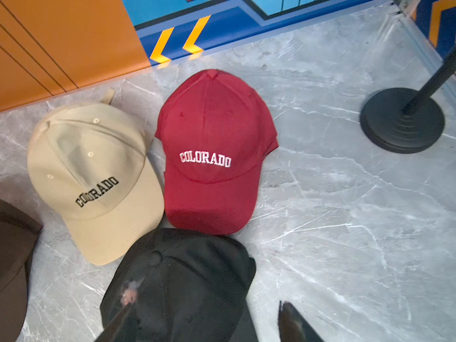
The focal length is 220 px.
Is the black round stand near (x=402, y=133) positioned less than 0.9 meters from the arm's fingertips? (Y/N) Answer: Y.
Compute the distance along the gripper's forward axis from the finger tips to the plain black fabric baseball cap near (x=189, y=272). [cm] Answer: 11.9 centimeters more.
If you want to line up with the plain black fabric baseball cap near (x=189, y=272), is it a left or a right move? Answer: For the plain black fabric baseball cap near (x=189, y=272), it's left.
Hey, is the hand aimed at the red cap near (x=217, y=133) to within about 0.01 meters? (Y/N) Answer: N.
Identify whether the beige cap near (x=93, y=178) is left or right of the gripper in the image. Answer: The beige cap near (x=93, y=178)? left.
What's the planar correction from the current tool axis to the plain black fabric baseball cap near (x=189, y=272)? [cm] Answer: The in-plane displacement from the gripper axis to the plain black fabric baseball cap near (x=189, y=272) amounts to 2.2 centimeters to the left and 9.8 centimeters down.
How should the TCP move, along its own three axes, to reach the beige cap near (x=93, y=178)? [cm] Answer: The TCP reaches the beige cap near (x=93, y=178) after a tool-frame translation of 17.5 centimeters to the left, 4.5 centimeters down and 24.3 centimeters forward.
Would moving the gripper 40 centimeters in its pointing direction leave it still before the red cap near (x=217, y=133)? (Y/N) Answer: N.
